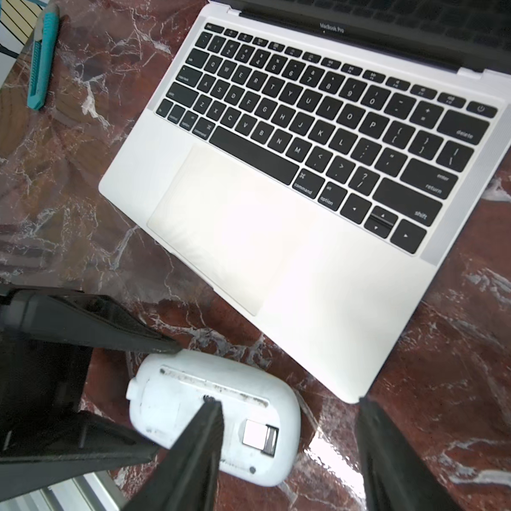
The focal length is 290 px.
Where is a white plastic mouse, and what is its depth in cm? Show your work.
Position in the image: (177, 380)
Edges: (134, 377), (297, 443)
Span in the image = sqrt((297 - 134)^2 + (443 - 377)^2) = 176 px
Actual span ≈ 10.8 cm
Distance = focal length * actual span / span in the image = 290 * 10.8 / 176 = 17.8 cm
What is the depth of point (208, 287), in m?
0.23
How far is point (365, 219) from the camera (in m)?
0.19
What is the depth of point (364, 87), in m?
0.21
